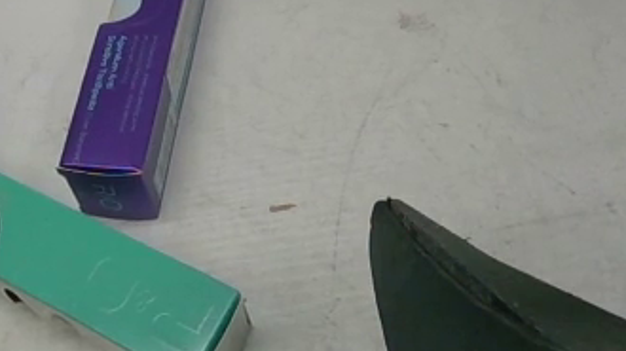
**Question:** For a person standing where the camera is and facing the same way, which hand, right or left, is farther from the purple carton at (x=143, y=44)?
A: left
B: right
**Answer:** B

**Question:** Which way should the camera pan to push the purple carton at (x=143, y=44) further from the centre of the view, right or left?
A: right
B: left
**Answer:** A

**Question:** To get the teal toothpaste at (x=57, y=272) out of the picture by the shortest sideways route, do I slide it right or left?
A: left
B: right
**Answer:** A

